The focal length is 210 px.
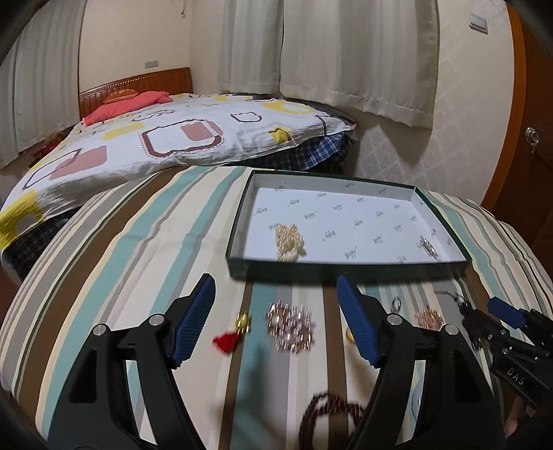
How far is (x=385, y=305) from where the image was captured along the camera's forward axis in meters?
0.201

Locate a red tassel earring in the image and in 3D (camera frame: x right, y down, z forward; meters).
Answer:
[230, 334], at (-0.040, 0.097, 0.165)

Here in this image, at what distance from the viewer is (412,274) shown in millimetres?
214

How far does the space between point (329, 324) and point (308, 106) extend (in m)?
1.106

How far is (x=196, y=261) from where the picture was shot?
24.0 cm

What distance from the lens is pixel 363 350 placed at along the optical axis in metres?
0.069

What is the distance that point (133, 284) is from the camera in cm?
20.2

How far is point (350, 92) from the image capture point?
2.630 ft

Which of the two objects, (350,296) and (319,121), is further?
(319,121)

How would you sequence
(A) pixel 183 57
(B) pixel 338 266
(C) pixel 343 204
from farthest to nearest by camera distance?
(A) pixel 183 57
(C) pixel 343 204
(B) pixel 338 266

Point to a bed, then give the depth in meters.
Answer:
(156, 138), 0.548 meters

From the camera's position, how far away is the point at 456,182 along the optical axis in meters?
0.669

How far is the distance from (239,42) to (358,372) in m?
1.707

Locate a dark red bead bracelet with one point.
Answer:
(328, 419)

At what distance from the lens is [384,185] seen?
14.69 inches

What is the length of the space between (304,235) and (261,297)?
11.4cm

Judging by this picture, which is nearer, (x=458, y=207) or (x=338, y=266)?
(x=338, y=266)

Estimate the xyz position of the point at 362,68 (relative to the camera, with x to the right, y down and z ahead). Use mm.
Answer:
(389, -700, 714)

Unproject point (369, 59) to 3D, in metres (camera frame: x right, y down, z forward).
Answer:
(0.418, -0.732, 0.673)

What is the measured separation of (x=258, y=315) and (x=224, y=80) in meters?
1.780
